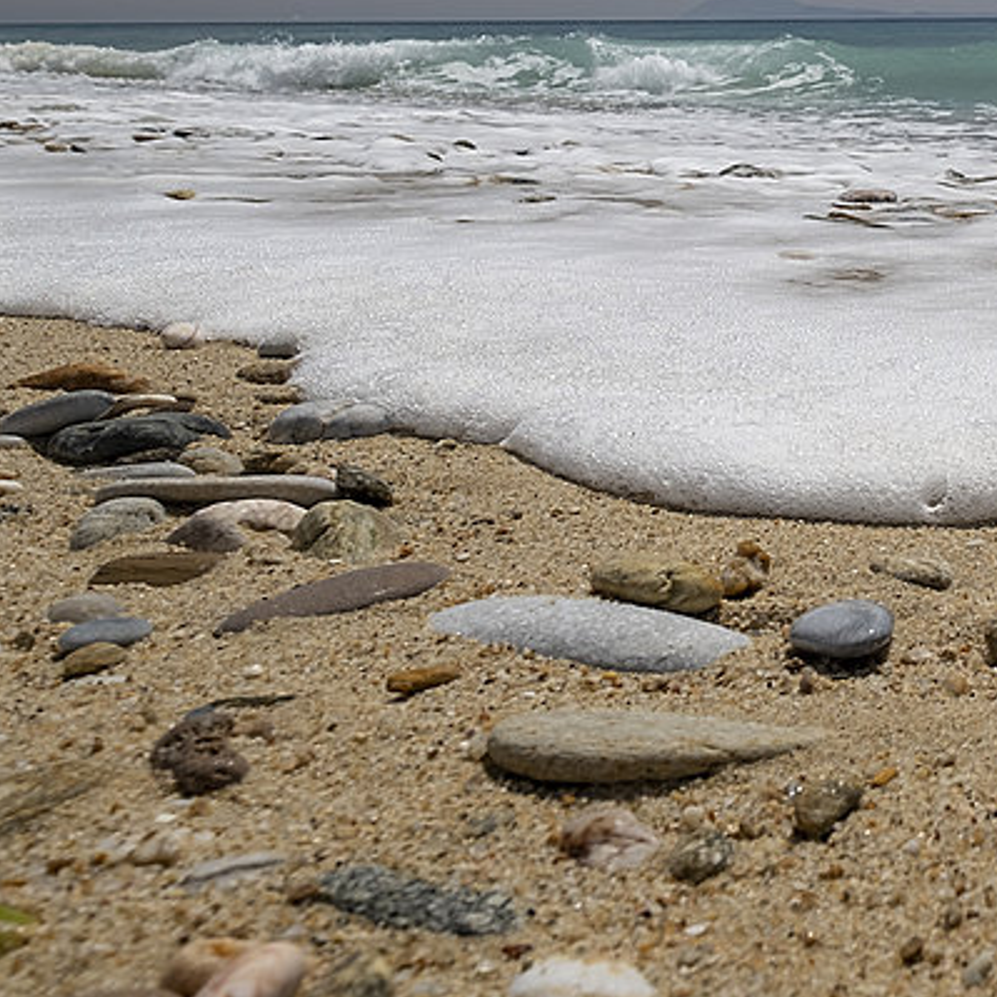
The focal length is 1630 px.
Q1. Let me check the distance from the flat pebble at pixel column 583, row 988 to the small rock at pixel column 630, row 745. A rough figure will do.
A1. 9 centimeters

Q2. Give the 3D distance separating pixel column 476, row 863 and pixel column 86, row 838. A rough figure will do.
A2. 10 centimeters

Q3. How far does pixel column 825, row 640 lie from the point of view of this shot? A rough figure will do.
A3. 53 centimeters

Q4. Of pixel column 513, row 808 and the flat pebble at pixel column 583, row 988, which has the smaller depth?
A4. The flat pebble at pixel column 583, row 988

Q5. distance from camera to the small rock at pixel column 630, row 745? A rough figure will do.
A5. 45 centimeters

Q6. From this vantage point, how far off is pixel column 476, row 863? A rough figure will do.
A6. 42 centimeters

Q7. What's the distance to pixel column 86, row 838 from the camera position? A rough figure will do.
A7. 42 centimeters

